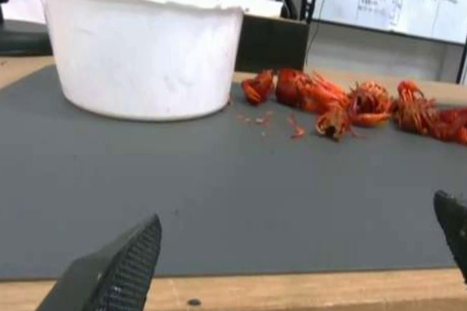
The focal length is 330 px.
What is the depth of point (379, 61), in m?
2.973
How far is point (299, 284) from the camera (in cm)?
17.1
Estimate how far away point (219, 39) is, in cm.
33.4
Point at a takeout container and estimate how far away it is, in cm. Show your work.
Location: (143, 54)
Endpoints: (51, 43), (235, 61)
Apparent size = √((235 − 51)² + (61 − 43)²) = 185 px
Real size ≈ 18.3 cm
Depth = focal length × real size ÷ apparent size = 330 × 18.3 ÷ 185 = 32.6 cm
